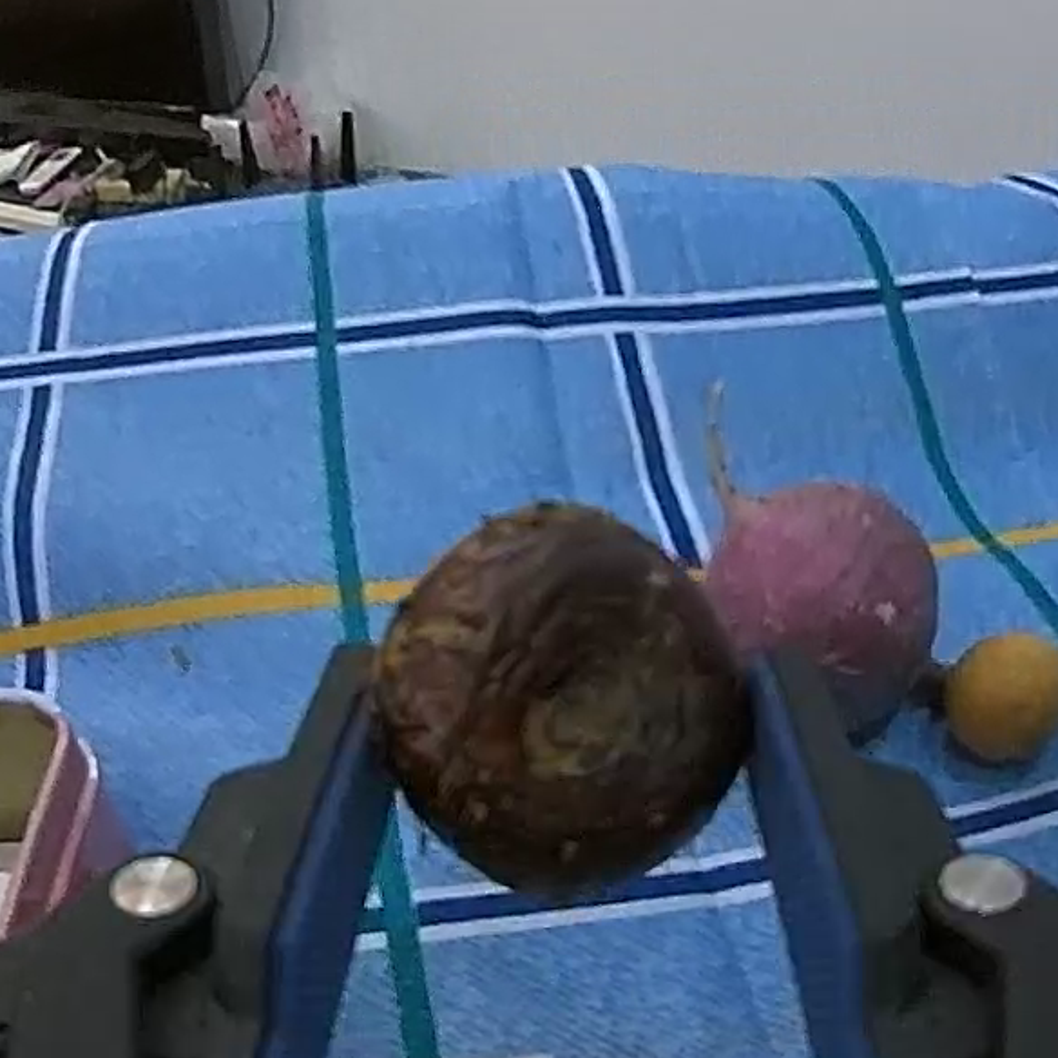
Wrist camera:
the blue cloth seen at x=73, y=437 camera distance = 25.9 cm
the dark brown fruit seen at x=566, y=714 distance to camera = 10.2 cm
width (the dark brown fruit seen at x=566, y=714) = 3.7 cm
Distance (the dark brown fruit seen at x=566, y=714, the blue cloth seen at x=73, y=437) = 20.2 cm
